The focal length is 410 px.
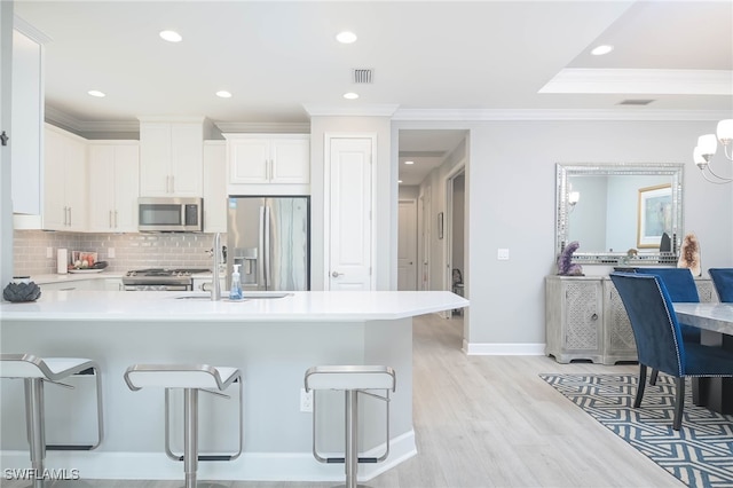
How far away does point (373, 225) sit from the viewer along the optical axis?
13.9ft

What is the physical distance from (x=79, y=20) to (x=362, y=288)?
3052 millimetres

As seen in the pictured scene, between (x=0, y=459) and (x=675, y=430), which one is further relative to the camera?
(x=675, y=430)

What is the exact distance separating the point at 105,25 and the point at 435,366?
386 centimetres

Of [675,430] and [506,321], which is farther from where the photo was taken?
[506,321]

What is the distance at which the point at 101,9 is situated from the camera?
8.24 feet

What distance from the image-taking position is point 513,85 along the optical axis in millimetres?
3734

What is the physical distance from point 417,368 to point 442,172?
360cm

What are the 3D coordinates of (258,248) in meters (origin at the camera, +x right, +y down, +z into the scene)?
(-1.09, 0.04, 4.16)

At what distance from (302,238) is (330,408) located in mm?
2311

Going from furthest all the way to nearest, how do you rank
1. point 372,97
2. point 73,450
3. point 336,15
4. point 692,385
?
point 372,97
point 692,385
point 336,15
point 73,450

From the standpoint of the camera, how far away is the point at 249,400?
216 centimetres

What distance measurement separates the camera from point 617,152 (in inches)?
178

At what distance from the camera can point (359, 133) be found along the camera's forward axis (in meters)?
4.27

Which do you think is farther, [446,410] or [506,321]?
[506,321]

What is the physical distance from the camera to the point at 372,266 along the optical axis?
4246mm

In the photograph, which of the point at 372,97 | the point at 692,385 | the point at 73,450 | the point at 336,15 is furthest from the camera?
the point at 372,97

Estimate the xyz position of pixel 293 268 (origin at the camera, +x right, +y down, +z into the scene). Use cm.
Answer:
(-74, 25, 419)

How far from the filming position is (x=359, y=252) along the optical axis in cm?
426

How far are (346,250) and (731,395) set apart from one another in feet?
10.6

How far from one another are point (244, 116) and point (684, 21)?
4.01 metres

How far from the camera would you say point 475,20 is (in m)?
2.59

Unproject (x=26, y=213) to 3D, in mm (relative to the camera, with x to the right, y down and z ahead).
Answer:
(-1983, -177, 2420)
